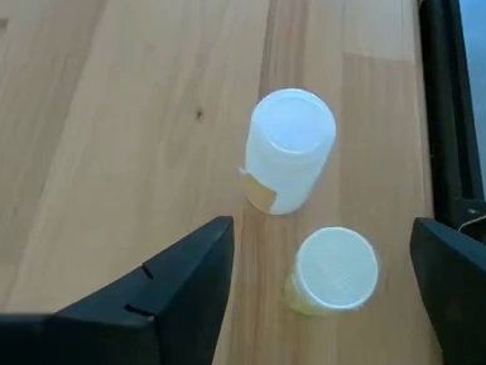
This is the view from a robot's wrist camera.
Along the approach direction, how far is the white-topped bottle past the fingertips? Answer in a sentence.
=> The remaining forward travel before the fingers are even with the white-topped bottle is 1.9 in.
What is the two-direction offset between the gripper axis and the white cap at pixel (336, 273)? Answer in a sentence.
=> To center the white cap at pixel (336, 273) on the tool axis, the gripper moves 0.2 in right and 0.8 in down.
What lateral correction lines the TCP up with the white-topped bottle? Answer in a sentence.
=> The TCP must translate sideways to align with the white-topped bottle, by 0.3 in left.
In the camera's picture, would you move the gripper up or down to point at the white-topped bottle? Answer in a sentence.
=> To point right at the white-topped bottle, the image-frame shift for the gripper is up.
If the hand keeps moving straight where it points, how far until the fingertips are level with the white cap at pixel (336, 273)? Answer in a sentence.
=> For the fingertips to be even with the white cap at pixel (336, 273), the arm must advance 0.6 in.
